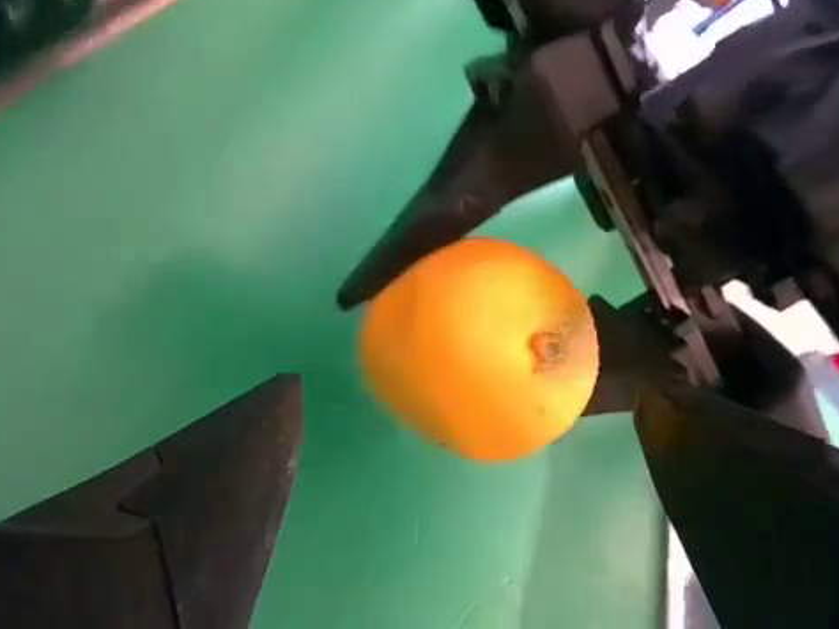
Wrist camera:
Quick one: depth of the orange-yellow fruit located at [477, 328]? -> About 11.8 centimeters
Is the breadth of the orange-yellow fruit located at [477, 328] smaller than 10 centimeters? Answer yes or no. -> Yes
